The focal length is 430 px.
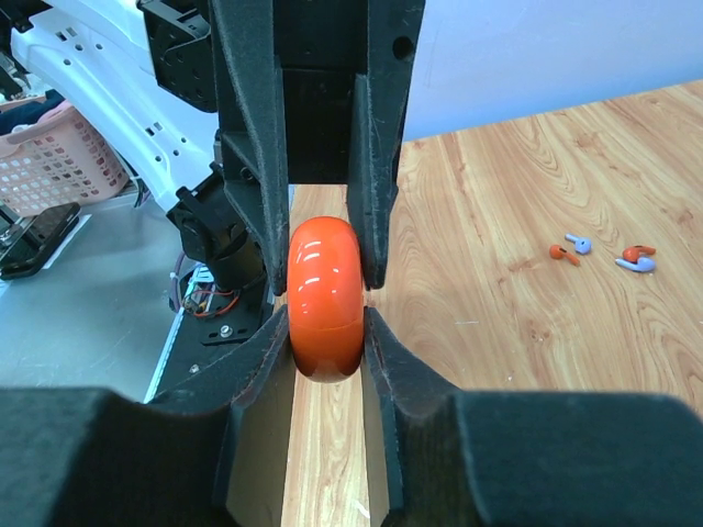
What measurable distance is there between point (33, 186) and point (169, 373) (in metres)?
0.552

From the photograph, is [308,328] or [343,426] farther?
[343,426]

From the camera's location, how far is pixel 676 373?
0.342m

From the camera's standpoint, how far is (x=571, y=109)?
2.183ft

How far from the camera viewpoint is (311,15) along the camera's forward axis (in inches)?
5.81

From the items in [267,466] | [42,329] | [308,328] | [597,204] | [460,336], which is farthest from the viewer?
[42,329]

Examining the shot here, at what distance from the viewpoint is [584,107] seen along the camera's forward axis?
0.662m

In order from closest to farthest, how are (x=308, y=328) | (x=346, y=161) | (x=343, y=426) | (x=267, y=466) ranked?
1. (x=267, y=466)
2. (x=308, y=328)
3. (x=346, y=161)
4. (x=343, y=426)

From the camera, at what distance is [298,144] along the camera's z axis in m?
0.181

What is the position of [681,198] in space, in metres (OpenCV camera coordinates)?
(0.377, -0.071, 0.477)

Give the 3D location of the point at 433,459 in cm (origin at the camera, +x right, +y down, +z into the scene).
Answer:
(0.9, 2.1, 4.5)

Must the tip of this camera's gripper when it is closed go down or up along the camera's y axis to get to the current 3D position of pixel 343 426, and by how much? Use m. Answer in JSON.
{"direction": "down", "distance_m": 0.127}

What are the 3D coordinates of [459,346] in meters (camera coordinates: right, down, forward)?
(0.106, 0.082, 0.408)

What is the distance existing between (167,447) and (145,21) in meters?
0.302

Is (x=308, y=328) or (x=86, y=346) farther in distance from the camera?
(x=86, y=346)

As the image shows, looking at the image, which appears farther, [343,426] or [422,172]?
[422,172]

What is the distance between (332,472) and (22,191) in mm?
784

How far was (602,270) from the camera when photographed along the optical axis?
43.2 centimetres

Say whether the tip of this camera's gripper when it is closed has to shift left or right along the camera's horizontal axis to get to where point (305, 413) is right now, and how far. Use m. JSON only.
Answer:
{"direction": "left", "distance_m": 0.033}

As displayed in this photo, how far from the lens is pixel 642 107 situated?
624mm

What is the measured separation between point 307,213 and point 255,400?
1.844 feet

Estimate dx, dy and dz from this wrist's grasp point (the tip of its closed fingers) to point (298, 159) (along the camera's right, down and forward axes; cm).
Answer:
(-1.5, -6.3, 3.7)

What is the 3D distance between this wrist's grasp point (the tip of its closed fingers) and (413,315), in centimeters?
31.0

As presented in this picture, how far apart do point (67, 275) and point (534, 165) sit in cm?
71.3

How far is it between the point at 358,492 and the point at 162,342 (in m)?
0.298

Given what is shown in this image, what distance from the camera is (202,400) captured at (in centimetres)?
7.1

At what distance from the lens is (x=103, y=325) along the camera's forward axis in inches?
21.67
